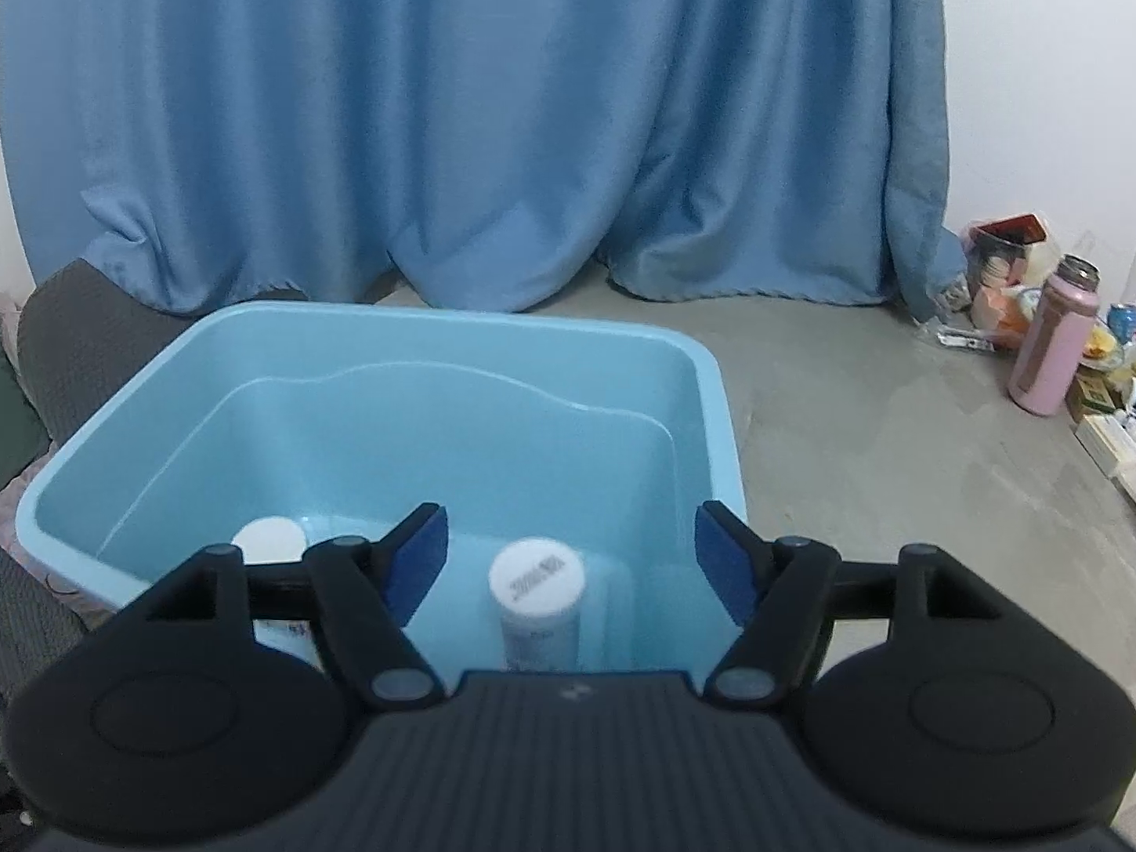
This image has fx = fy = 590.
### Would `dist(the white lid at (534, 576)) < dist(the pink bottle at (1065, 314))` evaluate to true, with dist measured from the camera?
Yes.

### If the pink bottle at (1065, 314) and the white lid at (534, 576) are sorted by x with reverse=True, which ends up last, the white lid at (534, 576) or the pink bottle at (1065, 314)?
The white lid.

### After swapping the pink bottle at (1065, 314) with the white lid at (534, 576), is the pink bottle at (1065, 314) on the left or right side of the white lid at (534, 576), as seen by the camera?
Left.

